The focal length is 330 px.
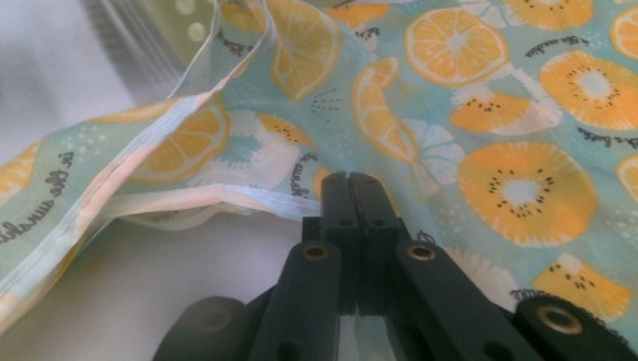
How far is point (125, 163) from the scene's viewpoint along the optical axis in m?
0.09

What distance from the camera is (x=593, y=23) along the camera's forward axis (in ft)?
0.53

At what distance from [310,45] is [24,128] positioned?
0.522 feet

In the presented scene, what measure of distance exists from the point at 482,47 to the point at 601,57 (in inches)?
2.21

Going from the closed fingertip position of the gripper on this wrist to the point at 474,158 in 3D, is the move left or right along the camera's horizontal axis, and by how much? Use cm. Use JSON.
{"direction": "right", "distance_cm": 4.4}

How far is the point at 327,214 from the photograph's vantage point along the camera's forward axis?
8.2 cm

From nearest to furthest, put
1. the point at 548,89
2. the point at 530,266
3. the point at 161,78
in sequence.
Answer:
the point at 530,266 → the point at 548,89 → the point at 161,78

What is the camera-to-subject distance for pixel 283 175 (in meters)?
0.11

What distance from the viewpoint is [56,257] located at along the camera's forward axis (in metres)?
0.09

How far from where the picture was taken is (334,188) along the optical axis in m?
0.09

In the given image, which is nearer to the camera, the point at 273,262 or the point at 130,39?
the point at 273,262

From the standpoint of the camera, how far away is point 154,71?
0.625ft

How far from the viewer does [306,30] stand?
0.14m

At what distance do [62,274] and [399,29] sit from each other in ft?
0.58

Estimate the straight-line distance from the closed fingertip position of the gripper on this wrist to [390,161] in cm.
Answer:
2.0

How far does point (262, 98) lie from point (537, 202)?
0.351ft

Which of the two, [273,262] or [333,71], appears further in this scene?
[333,71]

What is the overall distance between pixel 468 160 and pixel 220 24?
0.12 m

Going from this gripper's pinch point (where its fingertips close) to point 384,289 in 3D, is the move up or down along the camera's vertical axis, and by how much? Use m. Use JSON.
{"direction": "down", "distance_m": 0.019}

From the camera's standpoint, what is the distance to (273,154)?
0.12m

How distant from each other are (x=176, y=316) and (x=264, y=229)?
1.71 inches

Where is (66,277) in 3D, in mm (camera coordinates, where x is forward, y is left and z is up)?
(123, 95, -37)

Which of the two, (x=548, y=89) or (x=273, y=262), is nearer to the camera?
(x=273, y=262)

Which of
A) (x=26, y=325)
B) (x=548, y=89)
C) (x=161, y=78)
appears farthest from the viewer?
(x=161, y=78)

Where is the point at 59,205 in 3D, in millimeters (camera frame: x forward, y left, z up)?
(90, 72, -7)

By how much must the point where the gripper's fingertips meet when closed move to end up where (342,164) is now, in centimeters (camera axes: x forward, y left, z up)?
(0.4, 0.0, 1.2)

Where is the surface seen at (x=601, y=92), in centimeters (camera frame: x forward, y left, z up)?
(13.3, -11.5, 3.6)
